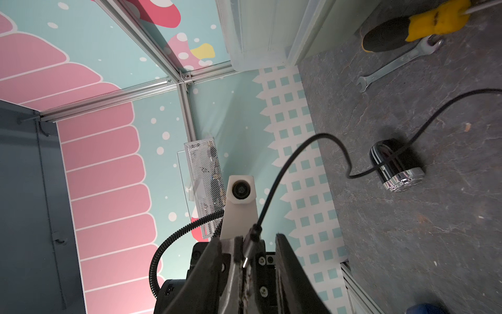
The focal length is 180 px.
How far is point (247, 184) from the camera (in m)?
0.22
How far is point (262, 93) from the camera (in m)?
0.67
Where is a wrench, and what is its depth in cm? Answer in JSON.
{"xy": [424, 49], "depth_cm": 19.7}
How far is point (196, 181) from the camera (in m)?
0.49
